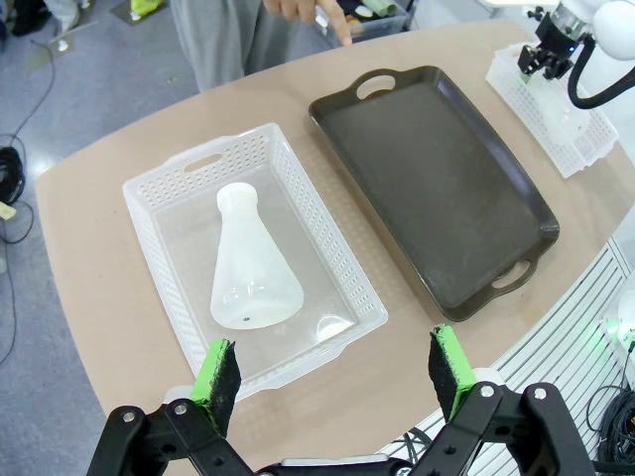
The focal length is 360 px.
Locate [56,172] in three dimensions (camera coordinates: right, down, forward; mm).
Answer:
(-423, -114, 467)

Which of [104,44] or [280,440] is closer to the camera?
[280,440]

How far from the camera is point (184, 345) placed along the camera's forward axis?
344 mm

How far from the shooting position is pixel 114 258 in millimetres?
439

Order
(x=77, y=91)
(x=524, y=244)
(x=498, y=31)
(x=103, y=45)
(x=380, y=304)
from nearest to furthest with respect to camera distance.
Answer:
(x=380, y=304) < (x=524, y=244) < (x=498, y=31) < (x=77, y=91) < (x=103, y=45)

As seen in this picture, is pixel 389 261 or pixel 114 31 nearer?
pixel 389 261

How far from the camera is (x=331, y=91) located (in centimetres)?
57.3

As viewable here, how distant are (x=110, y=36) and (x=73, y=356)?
1.817 m

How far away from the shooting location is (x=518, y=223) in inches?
20.86

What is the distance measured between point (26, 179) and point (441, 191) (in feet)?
6.057

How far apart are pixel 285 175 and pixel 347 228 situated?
0.369 feet

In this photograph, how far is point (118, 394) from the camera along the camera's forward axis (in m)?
0.383

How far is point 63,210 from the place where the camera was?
450 millimetres

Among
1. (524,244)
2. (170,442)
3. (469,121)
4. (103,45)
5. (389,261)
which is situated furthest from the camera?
(103,45)

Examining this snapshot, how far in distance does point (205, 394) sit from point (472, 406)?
0.079 meters

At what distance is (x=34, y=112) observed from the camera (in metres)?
1.474

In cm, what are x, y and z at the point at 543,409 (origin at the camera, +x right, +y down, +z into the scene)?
(6.3, 4.7, 7.9)

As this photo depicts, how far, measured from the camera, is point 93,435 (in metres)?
1.056

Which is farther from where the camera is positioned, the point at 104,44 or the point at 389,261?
the point at 104,44

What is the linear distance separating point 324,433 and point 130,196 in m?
0.373

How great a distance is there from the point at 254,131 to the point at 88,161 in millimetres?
285

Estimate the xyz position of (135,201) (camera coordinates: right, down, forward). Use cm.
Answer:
(-22.3, -5.0, 40.1)

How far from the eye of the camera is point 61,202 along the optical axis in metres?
0.453
